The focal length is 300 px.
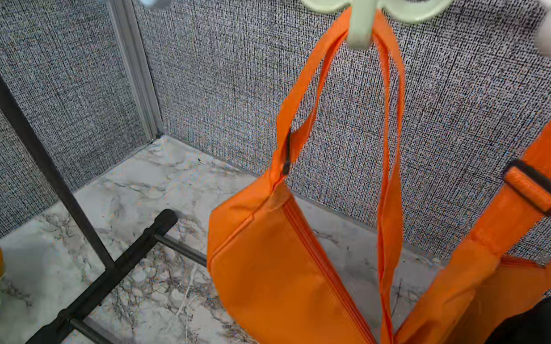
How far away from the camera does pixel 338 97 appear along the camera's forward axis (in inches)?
22.87

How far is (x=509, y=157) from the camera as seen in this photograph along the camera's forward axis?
1.534 feet

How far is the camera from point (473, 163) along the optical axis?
0.501m

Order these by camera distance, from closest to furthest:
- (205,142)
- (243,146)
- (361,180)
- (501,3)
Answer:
(501,3) → (361,180) → (243,146) → (205,142)

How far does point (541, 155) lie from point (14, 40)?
815 millimetres

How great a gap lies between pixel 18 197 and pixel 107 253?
339mm

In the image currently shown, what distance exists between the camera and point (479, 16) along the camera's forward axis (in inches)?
16.00

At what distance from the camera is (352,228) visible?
654 mm

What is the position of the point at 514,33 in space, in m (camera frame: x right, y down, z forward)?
(0.311, -0.166, 0.395)

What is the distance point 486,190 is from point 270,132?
447 millimetres

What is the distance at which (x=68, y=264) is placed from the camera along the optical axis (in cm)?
58.5

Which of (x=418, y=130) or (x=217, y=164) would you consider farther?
(x=217, y=164)

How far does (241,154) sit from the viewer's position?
804mm

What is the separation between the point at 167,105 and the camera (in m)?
0.868

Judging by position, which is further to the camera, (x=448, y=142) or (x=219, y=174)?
(x=219, y=174)

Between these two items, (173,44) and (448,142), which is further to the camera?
(173,44)

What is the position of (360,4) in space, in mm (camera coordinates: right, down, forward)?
(30, -54, 110)

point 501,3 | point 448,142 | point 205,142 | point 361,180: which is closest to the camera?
point 501,3

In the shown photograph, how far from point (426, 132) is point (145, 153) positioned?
0.705 m

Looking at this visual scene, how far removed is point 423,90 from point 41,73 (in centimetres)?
75.3

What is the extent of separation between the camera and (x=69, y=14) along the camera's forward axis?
0.681 meters

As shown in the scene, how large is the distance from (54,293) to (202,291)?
0.261 meters

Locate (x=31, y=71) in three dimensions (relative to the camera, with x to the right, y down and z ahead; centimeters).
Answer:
(-49.6, -18.7, 65.3)
